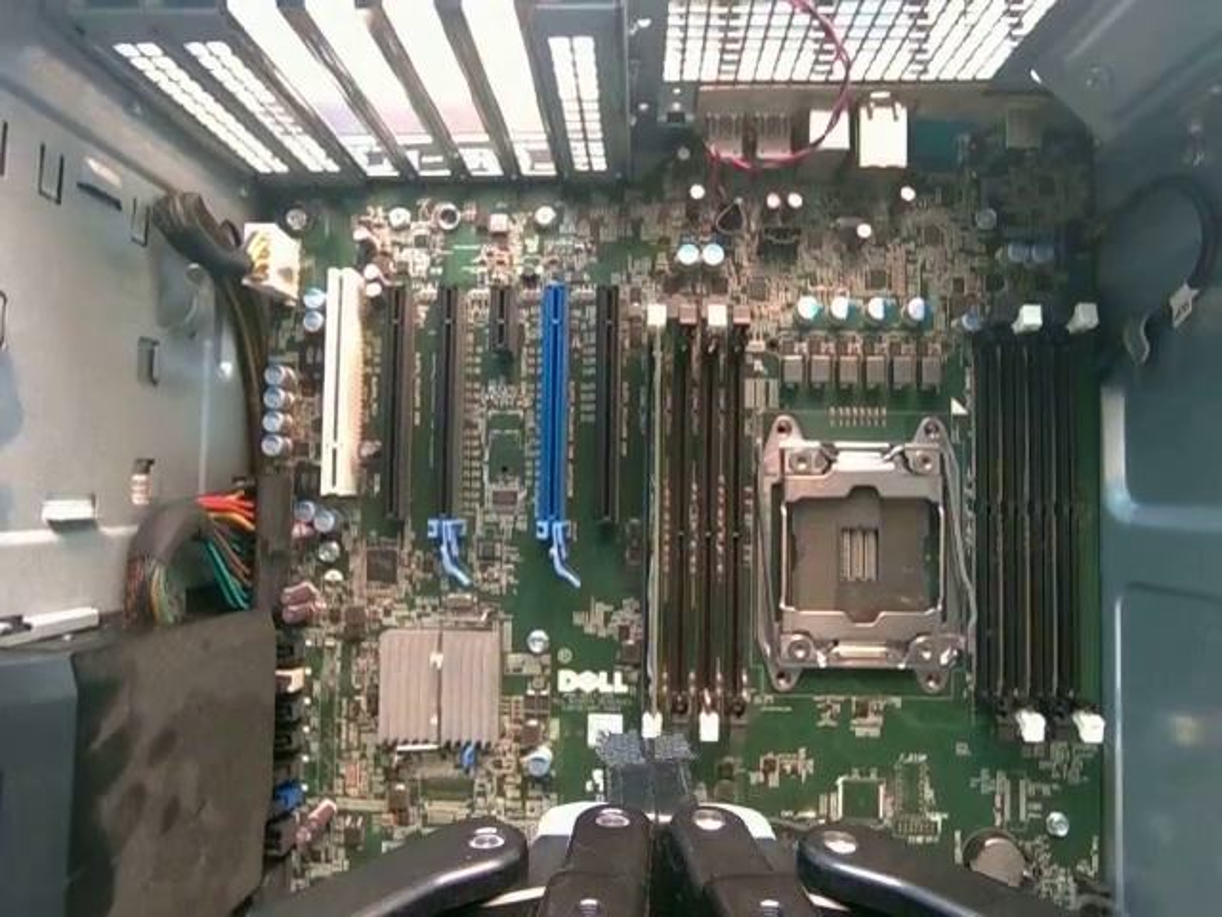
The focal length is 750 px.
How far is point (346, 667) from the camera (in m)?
0.290
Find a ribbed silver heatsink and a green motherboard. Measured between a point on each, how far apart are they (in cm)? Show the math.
Ribbed silver heatsink: pixel (438, 686), depth ≈ 28.2 cm
Green motherboard: pixel (573, 631), depth ≈ 28.7 cm
Gap across the image ≈ 5.4 cm
Depth gap = 28.7 - 28.2 = 0.5 cm
Distance = √(gap across the image² + depth gap²) = √(5.4² + 0.5²) = 5.4 cm
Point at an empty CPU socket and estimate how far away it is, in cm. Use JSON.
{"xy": [858, 553], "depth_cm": 28.3}
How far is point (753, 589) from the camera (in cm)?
28.3
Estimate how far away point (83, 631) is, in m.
0.203
